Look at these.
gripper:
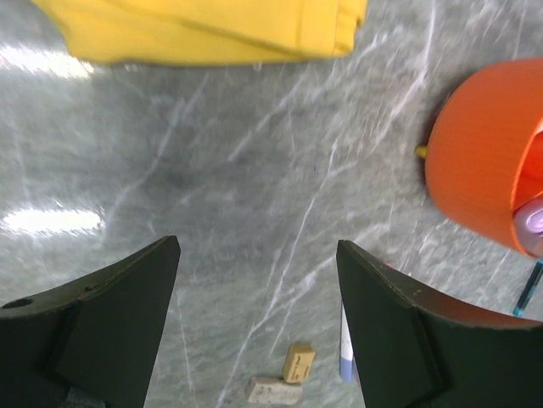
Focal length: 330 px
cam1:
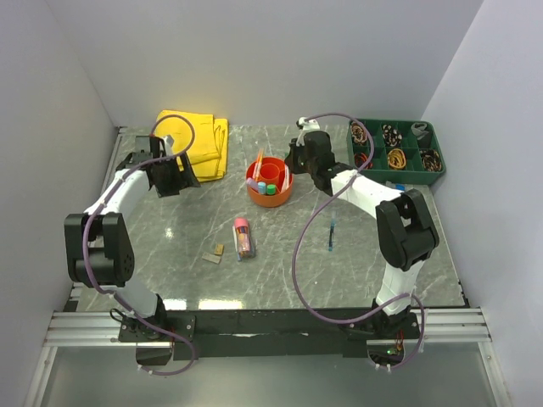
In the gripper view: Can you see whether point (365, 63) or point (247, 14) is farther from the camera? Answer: point (365, 63)
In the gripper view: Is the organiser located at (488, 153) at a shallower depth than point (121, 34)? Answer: No
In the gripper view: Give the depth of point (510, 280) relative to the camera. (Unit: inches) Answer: 16.7
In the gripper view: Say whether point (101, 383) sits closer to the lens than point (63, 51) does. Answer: Yes
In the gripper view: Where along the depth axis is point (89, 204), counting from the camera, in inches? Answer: 8.1
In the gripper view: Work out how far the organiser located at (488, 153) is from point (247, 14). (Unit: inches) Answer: 7.2
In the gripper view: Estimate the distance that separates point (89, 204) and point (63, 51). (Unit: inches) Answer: 3.4
